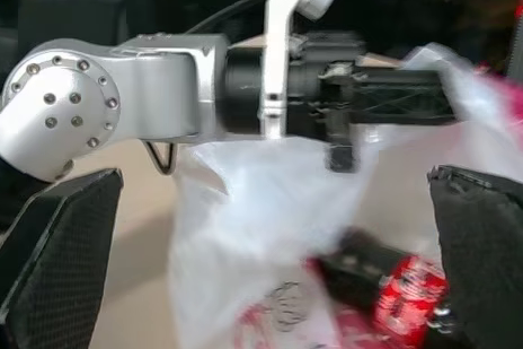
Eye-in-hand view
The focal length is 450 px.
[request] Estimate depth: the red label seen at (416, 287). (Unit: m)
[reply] 0.262 m
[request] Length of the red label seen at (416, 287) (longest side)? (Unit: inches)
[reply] 2.0 in
